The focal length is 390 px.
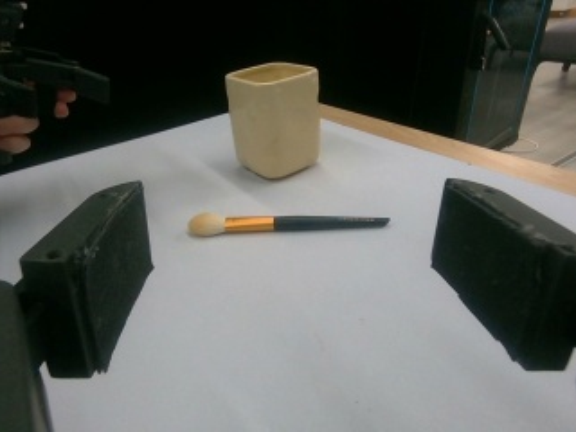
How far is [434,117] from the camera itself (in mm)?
1507

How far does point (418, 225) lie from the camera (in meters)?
0.355

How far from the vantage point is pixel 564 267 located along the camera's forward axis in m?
0.064

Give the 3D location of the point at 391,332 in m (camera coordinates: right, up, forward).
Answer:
(0.066, -0.074, 0.253)

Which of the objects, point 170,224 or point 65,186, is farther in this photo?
point 65,186

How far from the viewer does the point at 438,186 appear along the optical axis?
0.415 metres

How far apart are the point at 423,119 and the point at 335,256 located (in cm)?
134.3

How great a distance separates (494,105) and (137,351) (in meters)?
1.913

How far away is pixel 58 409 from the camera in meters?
0.218

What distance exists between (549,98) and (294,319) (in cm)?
317.0

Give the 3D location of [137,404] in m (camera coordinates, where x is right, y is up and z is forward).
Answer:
(-0.086, -0.108, 0.218)

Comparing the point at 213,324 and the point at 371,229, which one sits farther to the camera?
the point at 371,229

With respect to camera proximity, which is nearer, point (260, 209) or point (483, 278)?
point (483, 278)

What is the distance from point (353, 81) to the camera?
125.1cm

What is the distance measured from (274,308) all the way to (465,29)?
1.408 metres

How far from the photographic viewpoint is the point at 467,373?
225mm

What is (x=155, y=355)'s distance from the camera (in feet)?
0.812
